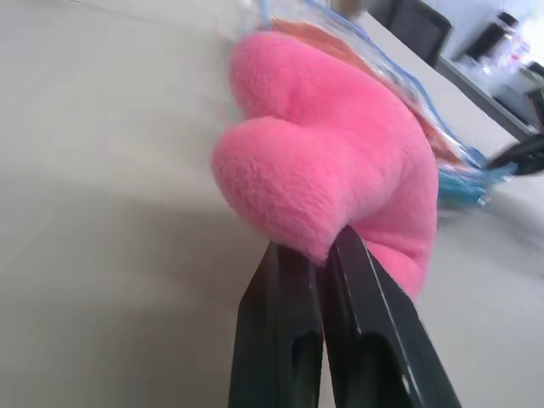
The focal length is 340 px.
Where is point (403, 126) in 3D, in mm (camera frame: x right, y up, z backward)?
(36, 21, -91)

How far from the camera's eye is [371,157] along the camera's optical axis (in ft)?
0.264

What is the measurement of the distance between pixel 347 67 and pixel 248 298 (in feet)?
0.238

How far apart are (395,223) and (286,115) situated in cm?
4.7

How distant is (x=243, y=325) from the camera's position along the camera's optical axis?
0.061 metres

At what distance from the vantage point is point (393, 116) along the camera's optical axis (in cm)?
9.1

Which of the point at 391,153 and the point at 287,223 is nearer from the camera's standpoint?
the point at 287,223

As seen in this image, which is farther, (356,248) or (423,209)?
(423,209)

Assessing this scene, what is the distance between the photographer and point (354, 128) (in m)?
0.086

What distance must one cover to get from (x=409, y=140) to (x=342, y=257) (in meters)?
0.045

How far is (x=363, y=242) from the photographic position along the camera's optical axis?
67 mm

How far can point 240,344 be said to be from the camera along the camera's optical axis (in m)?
0.060

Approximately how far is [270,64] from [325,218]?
0.051 m

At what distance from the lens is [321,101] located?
93 millimetres

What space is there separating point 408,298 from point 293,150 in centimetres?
3.7

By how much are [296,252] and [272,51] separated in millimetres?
58

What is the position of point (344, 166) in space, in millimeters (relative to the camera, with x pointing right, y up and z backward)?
(16, 8, -71)

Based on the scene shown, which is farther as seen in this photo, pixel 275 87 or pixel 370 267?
pixel 275 87

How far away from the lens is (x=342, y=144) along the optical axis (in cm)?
7.8

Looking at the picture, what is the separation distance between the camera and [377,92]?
0.310 ft

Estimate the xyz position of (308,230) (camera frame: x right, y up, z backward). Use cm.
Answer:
(0.7, -0.5, -6.2)
